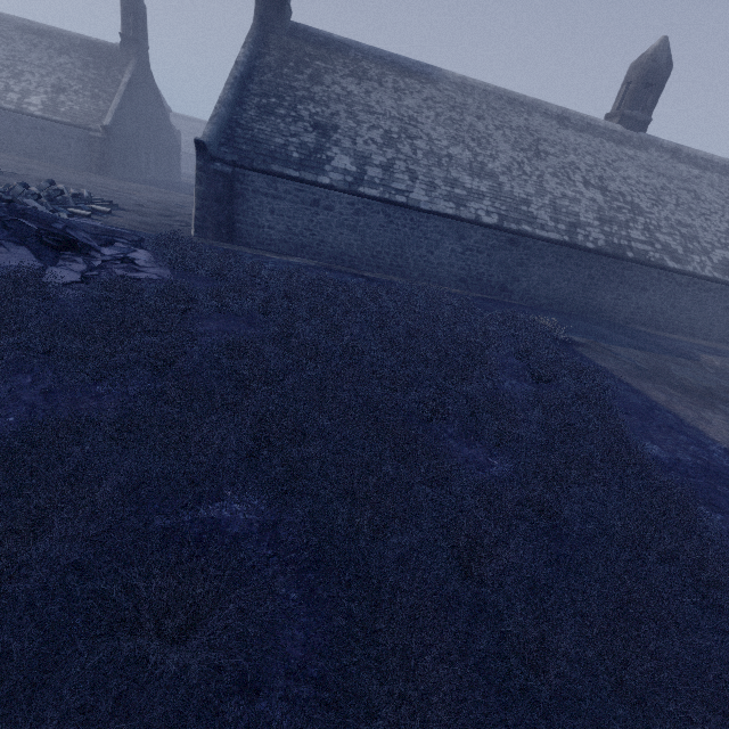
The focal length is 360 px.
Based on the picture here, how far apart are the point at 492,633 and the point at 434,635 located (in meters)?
0.53

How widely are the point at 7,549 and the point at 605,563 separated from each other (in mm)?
4506

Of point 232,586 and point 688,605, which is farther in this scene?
point 688,605

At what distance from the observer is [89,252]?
28.3 feet

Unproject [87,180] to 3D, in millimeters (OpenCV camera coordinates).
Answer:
(-16860, -11182, 22156)

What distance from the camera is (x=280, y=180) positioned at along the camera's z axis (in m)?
13.7

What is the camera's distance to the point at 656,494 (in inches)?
165

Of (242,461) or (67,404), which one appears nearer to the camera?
(242,461)

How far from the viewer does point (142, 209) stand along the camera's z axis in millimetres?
17156

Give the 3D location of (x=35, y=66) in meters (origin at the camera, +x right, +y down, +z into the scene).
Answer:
(-23.58, -21.37, 26.16)

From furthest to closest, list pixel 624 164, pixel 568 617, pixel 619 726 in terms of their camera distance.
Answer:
pixel 624 164 > pixel 568 617 > pixel 619 726

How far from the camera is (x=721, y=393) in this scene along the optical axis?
10.3 metres

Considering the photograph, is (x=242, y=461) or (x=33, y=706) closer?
(x=33, y=706)

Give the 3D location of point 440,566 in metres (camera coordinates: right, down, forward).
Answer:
(0.59, 1.59, 2.86)

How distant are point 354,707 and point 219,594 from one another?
1017 millimetres

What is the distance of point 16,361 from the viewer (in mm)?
4309

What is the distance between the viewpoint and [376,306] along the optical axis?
32.1 feet

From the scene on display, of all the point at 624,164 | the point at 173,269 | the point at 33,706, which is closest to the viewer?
the point at 33,706

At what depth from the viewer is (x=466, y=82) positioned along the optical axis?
1808 cm

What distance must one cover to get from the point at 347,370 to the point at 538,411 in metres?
3.25

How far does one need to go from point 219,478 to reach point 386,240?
13.3 m

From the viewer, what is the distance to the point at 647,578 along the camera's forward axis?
326cm

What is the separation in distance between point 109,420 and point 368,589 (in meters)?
2.90
